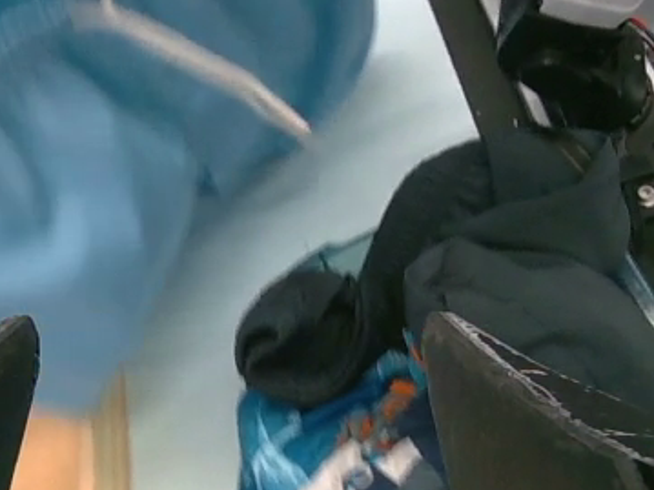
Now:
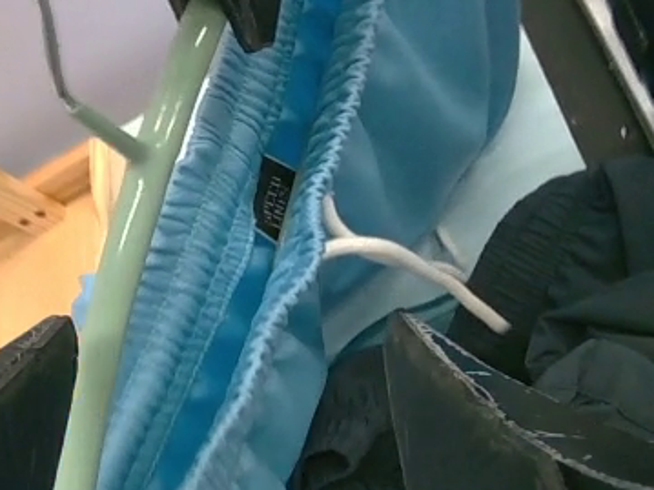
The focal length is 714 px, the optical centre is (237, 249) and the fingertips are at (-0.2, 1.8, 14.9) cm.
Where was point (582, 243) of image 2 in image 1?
[464, 188]
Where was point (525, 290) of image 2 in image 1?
[422, 222]
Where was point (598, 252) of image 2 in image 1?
[475, 195]
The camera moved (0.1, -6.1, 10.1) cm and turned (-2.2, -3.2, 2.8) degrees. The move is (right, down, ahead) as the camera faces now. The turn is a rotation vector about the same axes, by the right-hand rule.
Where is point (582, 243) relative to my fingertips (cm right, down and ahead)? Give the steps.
In image 1: (464, 188)
Lens distortion: small
With the camera's turn undone = (464, 188) rotated by (2.2, 3.2, -2.8) degrees = (506, 147)
Disparity in y = 147 − 243 = -96 px
Pixels from centre = 147 − 249 = -102 px
Depth = (focal length × move down − pixels from centre × move ahead) / disparity = (714 × (-6.1) − (-102) × 10.1) / (-96) = (-4355.4 − (-1030.2)) / (-96) = -3325.2 / (-96) = 34.6 cm
Right of the camera = (x − centre x) × depth / focal length = (582 − 237) × 34.6 / 714 = 16.7 cm
Down from the camera = (y − centre y) × depth / focal length = (243 − 249) × 34.6 / 714 = -0.3 cm
From the fingertips = (right, down, depth) − fingertips = (16.7, -0.3, 34.6) − (-0.2, 1.8, 14.9) = (16.9, -2.1, 19.7) cm
Would the fingertips close on that exact spot? no
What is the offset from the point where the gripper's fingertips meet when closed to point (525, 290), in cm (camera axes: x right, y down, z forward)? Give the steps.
In image 1: (422, 222)
Lens distortion: small
With the camera's turn undone = (422, 222) rotated by (2.2, 3.2, -2.8) degrees = (463, 184)
Disparity in y = 184 − 290 = -106 px
Pixels from centre = 184 − 249 = -65 px
Depth = (focal length × move down − pixels from centre × move ahead) / disparity = (714 × (-6.1) − (-65) × 10.1) / (-106) = (-4355.4 − (-656.5)) / (-106) = -3698.9 / (-106) = 34.9 cm
Right of the camera = (x − centre x) × depth / focal length = (525 − 237) × 34.9 / 714 = 14.1 cm
Down from the camera = (y − centre y) × depth / focal length = (290 − 249) × 34.9 / 714 = 2.0 cm
From the fingertips = (right, down, depth) − fingertips = (14.1, 2.0, 34.9) − (-0.2, 1.8, 14.9) = (14.3, 0.2, 20.0) cm
Would the fingertips close on that exact spot? no
